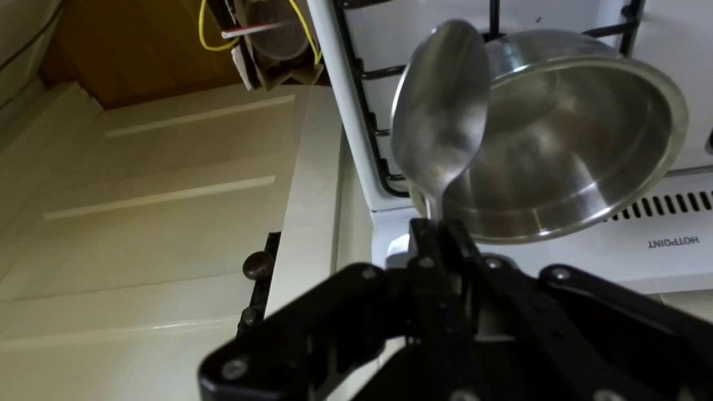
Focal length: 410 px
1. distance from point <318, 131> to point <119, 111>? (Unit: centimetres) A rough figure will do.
about 98 cm
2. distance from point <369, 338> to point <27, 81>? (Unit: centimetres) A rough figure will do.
about 162 cm
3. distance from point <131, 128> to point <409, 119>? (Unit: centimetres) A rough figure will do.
about 138 cm
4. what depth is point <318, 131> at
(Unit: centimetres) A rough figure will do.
about 82 cm
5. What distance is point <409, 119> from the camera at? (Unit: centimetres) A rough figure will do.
about 17 cm
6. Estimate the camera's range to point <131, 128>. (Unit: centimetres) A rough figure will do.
about 131 cm
